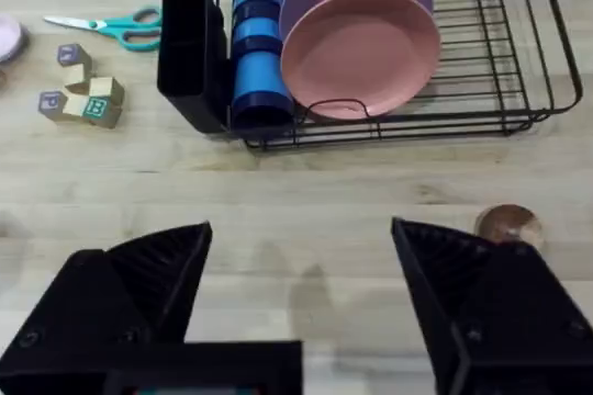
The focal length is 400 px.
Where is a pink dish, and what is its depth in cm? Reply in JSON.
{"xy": [360, 55], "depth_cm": 45.9}
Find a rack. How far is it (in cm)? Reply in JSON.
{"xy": [487, 97], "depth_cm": 54.0}
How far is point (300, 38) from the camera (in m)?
0.428
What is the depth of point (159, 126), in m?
0.558
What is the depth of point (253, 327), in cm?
46.9
